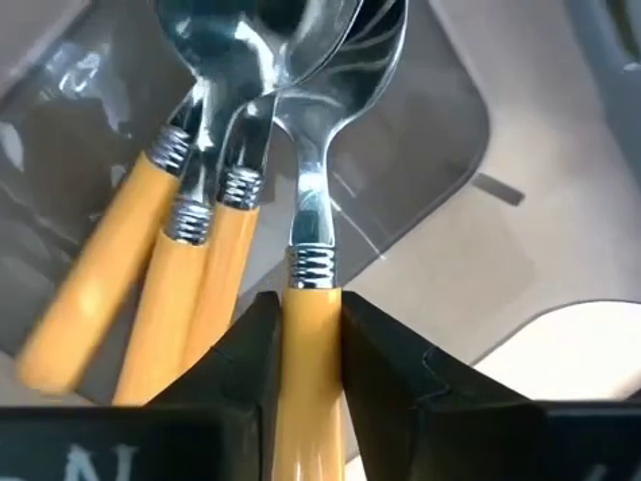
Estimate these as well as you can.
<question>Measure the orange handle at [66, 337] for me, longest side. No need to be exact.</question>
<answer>Along its longest axis, the orange handle at [66, 337] measures 0.07 m.</answer>
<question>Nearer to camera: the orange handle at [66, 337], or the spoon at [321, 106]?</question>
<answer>Measured from the camera, the closer of the orange handle at [66, 337] and the spoon at [321, 106] is the spoon.</answer>
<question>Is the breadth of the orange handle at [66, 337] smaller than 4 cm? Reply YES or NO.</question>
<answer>YES</answer>
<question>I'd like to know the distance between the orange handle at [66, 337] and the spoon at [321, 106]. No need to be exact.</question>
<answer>A straight line from the orange handle at [66, 337] to the spoon at [321, 106] would be 0.10 m long.</answer>
